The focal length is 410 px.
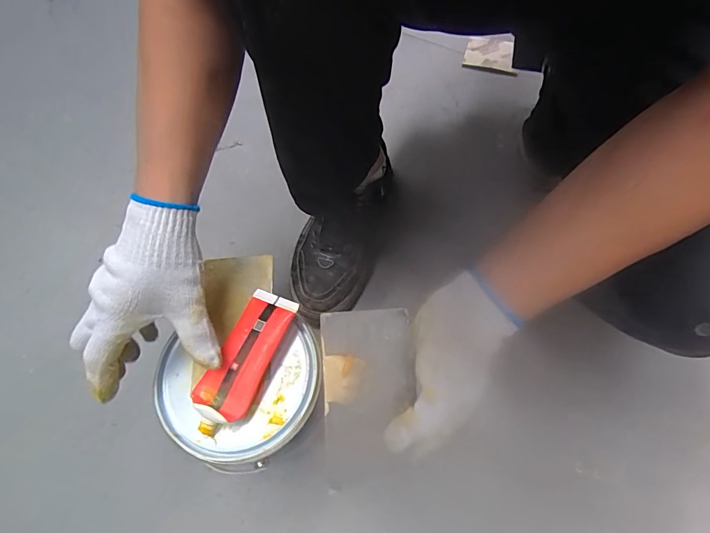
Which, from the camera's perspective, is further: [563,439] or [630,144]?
[563,439]

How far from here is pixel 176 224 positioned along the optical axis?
33.1 centimetres

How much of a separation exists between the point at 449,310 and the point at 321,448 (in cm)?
27.1

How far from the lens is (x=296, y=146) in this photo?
39.4cm

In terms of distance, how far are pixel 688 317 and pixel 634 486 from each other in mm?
274

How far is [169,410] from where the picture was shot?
0.378 meters

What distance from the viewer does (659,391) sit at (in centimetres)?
50.7

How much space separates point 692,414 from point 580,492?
17.1 centimetres

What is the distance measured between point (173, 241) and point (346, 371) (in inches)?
6.70

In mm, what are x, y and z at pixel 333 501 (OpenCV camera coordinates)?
(-25, 270, 476)

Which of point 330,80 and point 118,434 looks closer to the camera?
point 330,80

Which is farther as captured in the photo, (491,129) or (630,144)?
(491,129)

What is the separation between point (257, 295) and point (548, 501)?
40.3 centimetres

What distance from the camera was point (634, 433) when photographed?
1.611 feet

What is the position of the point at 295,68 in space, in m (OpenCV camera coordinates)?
(-0.053, -0.176, 0.367)

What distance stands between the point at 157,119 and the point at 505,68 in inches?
25.32

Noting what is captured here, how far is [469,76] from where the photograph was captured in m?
0.759

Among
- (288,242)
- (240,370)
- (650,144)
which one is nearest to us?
(650,144)

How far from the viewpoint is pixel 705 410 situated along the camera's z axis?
19.54 inches

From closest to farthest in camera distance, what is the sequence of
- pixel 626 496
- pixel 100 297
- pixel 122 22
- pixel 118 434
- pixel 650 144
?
pixel 650 144
pixel 100 297
pixel 626 496
pixel 118 434
pixel 122 22

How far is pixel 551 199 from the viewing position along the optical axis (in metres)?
0.318

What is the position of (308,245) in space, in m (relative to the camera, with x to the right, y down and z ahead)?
(-0.063, -0.028, 0.565)

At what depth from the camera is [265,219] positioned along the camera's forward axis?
67.7cm
